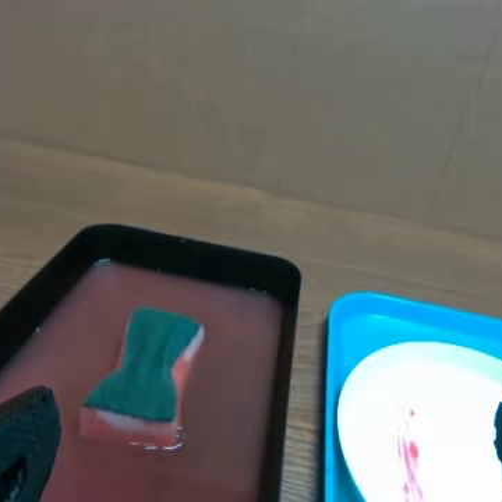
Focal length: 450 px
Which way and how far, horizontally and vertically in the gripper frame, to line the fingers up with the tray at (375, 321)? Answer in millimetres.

right 85, down 161

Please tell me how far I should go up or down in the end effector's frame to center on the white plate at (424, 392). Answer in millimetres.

down 169

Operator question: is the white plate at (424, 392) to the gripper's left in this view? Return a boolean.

False

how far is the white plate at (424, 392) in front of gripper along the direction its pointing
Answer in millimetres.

185

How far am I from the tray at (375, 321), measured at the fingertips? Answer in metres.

0.322

